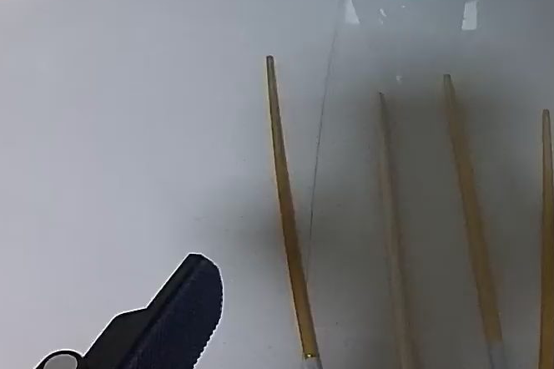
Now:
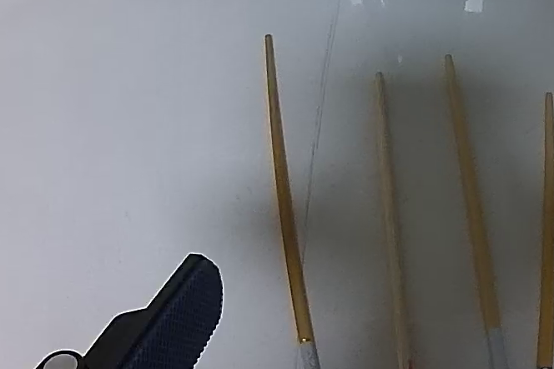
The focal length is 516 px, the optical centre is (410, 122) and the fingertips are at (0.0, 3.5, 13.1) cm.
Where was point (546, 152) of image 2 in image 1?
[544, 167]
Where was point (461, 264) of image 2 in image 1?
[463, 278]
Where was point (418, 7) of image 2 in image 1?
[416, 27]
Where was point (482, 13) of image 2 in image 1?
[478, 30]
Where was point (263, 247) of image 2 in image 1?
[266, 263]
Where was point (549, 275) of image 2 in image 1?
[549, 287]
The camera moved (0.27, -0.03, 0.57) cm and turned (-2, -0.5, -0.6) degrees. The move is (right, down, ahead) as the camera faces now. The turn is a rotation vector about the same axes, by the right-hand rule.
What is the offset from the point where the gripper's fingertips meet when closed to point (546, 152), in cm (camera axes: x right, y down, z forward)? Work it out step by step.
Same point in image 1: (544, 167)
Lens distortion: small
With the camera's turn undone = (544, 167) rotated by (2, 0.5, 0.6) degrees = (548, 150)
Disparity in x = 548 - 546 = 2 px, too small to triangulate
Depth by eye ≈ 30.6 cm
Right of the camera ≈ 8.3 cm
Down from the camera ≈ 1.8 cm
Offset = (right, down, depth) - fingertips = (8.3, 1.8, 30.6) - (0.0, 3.5, 13.1) = (8.3, -1.7, 17.5) cm
Between the fingers? no
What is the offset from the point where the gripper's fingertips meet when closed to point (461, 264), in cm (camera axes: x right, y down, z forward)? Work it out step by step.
Same point in image 1: (463, 278)
Lens distortion: small
With the camera's turn undone = (463, 278) rotated by (2, 0.5, 0.6) degrees = (465, 259)
Disparity in y = 259 - 264 = -5 px, too small to triangulate
Depth by eye ≈ 27.9 cm
Right of the camera ≈ 2.9 cm
Down from the camera ≈ 7.9 cm
Offset = (right, down, depth) - fingertips = (2.9, 7.9, 27.9) - (0.0, 3.5, 13.1) = (2.9, 4.4, 14.8) cm
Between the fingers? no
